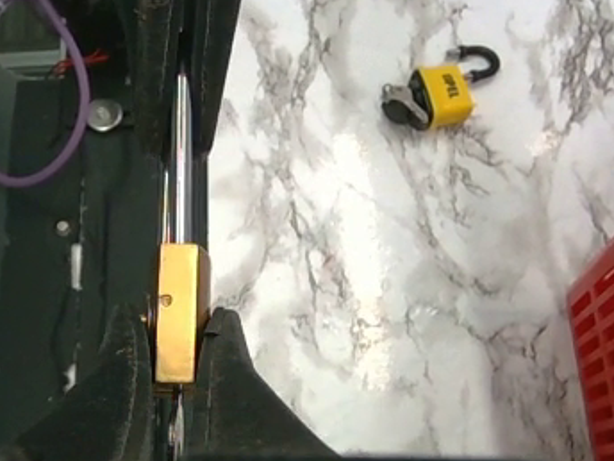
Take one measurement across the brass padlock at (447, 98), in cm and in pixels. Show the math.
Real size ≈ 4.9 cm
Endpoints: (431, 67), (461, 122)
Size in pixels = √((461 − 431)² + (122 − 67)²) = 63 px
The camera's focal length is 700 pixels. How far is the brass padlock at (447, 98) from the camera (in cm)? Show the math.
Depth = focal length × real size ÷ size in pixels = 700 × 4.9 ÷ 63 = 54.4 cm
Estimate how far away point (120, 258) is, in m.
0.548
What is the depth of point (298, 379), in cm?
50.8
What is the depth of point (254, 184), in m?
0.557
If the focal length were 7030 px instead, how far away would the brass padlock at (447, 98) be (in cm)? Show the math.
Depth = focal length × real size ÷ size in pixels = 7030 × 4.9 ÷ 63 = 546.8 cm
